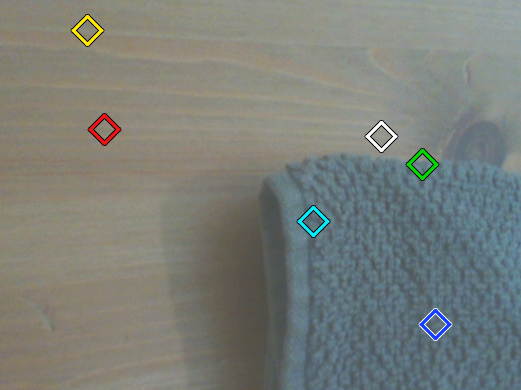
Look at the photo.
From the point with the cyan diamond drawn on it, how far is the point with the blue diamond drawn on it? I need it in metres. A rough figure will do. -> 0.05 meters
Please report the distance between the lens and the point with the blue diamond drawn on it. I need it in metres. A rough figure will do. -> 0.19 meters
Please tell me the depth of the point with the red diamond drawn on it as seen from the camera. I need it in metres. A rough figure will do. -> 0.19 meters
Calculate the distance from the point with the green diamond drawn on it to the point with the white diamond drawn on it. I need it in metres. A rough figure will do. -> 0.03 meters
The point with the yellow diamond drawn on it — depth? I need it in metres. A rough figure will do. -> 0.19 meters
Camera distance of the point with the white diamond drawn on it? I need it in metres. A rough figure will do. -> 0.23 meters
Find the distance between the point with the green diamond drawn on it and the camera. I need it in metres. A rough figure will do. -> 0.20 meters
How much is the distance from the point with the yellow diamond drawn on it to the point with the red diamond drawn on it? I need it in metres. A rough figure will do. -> 0.03 meters
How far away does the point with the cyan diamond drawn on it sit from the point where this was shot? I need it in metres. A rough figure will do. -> 0.18 meters
